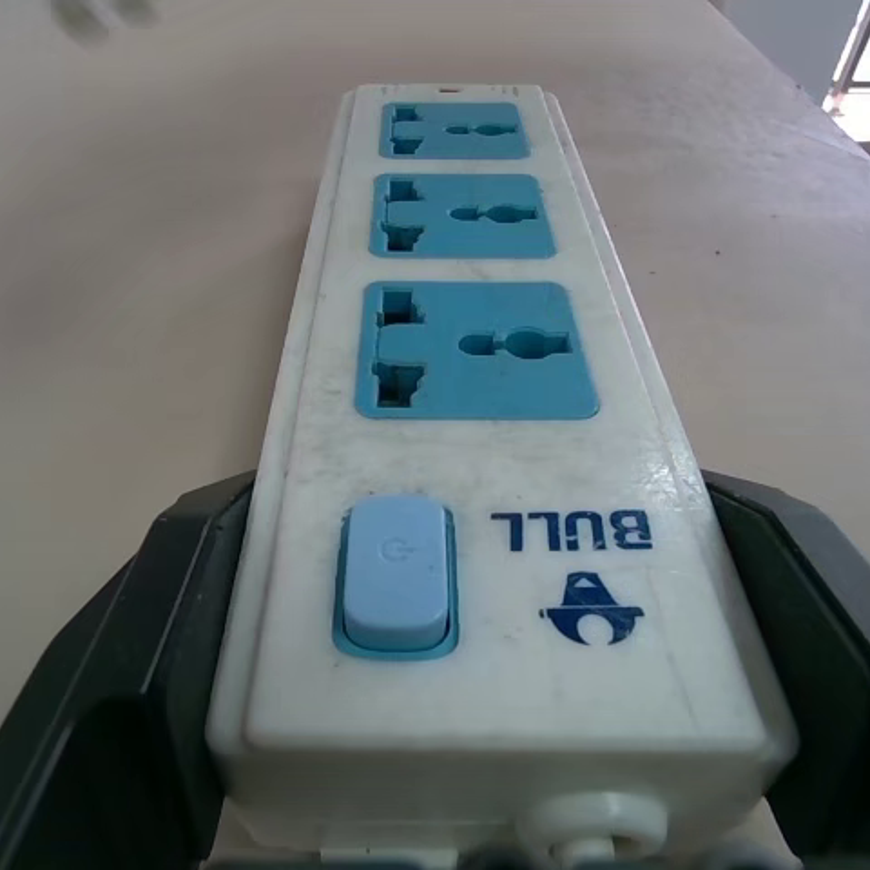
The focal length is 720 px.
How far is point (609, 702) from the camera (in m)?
0.066
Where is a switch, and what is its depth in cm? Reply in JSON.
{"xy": [401, 553], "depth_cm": 7.4}
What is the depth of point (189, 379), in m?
0.143
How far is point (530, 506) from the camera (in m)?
0.083
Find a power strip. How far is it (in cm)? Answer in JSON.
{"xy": [493, 638], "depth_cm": 7.1}
